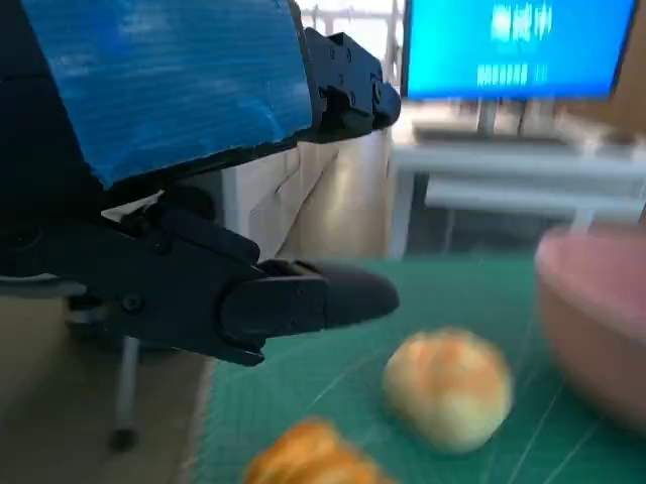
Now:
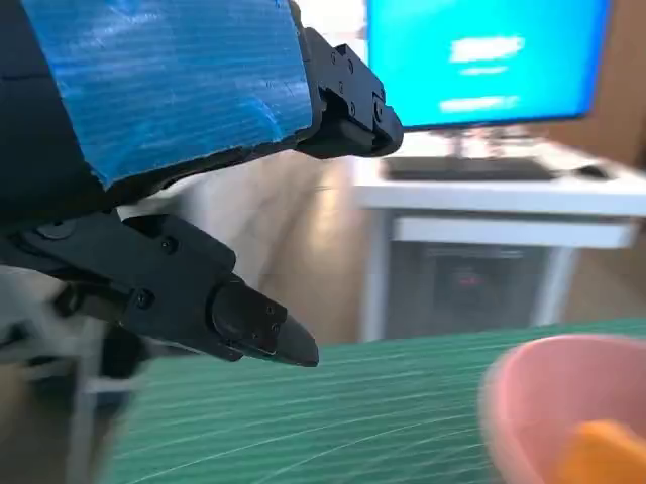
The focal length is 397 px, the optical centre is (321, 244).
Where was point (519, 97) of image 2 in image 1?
[551, 73]
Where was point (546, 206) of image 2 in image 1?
[568, 174]
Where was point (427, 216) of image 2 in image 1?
[456, 180]
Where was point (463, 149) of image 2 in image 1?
[494, 120]
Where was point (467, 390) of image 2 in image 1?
[505, 294]
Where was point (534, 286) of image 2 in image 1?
hidden
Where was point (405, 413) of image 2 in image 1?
[456, 304]
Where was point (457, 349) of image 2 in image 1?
[494, 269]
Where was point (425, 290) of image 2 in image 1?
[446, 254]
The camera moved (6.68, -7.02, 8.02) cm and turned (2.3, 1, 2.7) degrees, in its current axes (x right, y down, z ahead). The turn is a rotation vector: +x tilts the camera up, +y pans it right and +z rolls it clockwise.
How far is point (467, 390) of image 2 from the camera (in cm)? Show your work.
In image 1: (505, 294)
Lens distortion: small
Corrected for the turn = (505, 294) rotated by (-2.3, -1, -2.7) degrees = (500, 301)
Disparity in y = 301 - 390 = -89 px
Pixels from centre = 301 - 244 = 57 px
Depth = (focal length * move down - pixels from centre * move ahead) / disparity = (397 * (-7.02) - 57 * 8.02) / (-89) = (-2786.94 - 457.14) / (-89) = -3244.08 / (-89) = 36.5 cm
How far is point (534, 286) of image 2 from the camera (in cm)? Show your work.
In image 1: hidden, so can't triangulate
Estimated depth ≈ 110.0 cm
